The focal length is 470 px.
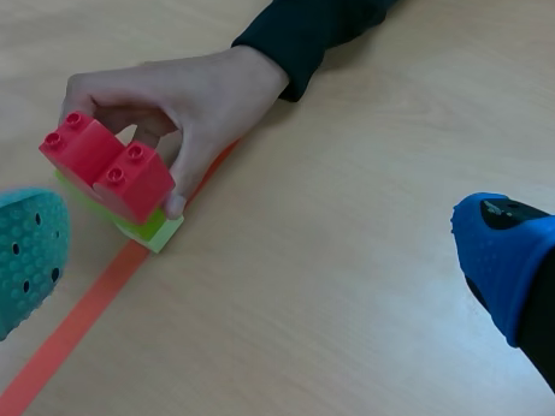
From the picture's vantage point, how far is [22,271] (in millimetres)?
102

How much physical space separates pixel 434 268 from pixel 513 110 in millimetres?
154

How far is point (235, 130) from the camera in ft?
1.068

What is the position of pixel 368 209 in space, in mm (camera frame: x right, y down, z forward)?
(67, 1, 339)

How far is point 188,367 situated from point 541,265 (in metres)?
0.258

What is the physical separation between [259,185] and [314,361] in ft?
0.447

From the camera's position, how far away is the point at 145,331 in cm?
32.0

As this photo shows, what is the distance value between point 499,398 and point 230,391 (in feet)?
0.527

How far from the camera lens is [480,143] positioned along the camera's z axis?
0.352 metres

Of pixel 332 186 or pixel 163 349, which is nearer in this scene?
pixel 163 349

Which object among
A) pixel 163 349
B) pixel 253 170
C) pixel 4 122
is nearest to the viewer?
pixel 163 349

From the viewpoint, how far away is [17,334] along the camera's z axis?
0.330 metres

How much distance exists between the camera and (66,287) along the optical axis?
0.342 meters

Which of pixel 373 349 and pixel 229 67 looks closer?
pixel 373 349

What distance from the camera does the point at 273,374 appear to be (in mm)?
295

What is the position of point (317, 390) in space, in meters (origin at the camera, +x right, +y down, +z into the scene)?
(0.024, 0.111, 0.287)

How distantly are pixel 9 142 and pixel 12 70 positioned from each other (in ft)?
0.297

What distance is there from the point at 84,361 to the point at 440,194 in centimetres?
26.9

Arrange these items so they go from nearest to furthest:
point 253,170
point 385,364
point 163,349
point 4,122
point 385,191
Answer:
point 385,364 < point 163,349 < point 385,191 < point 253,170 < point 4,122

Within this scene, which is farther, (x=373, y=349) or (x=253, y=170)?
(x=253, y=170)

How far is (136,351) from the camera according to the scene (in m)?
0.314

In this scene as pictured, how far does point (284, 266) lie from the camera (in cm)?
32.8

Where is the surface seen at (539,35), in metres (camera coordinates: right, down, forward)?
(0.232, -0.153, 0.396)
